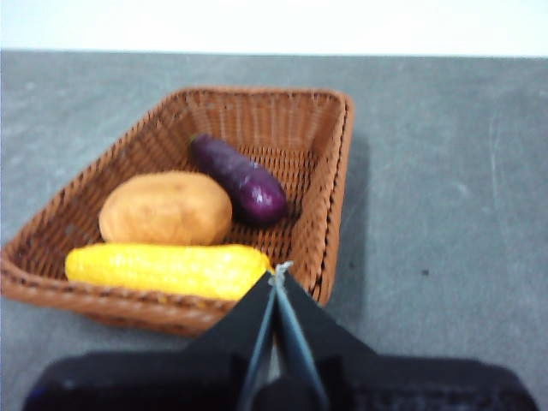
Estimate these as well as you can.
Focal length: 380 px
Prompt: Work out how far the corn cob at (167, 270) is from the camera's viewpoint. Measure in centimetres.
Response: 22.3 centimetres

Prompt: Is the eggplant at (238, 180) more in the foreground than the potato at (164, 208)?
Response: no

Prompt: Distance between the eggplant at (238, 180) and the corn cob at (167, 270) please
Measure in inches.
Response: 3.9 inches

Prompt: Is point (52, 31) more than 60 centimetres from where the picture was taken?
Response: yes

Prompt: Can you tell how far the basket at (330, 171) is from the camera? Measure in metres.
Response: 0.277 metres

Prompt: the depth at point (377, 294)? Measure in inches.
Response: 10.6 inches

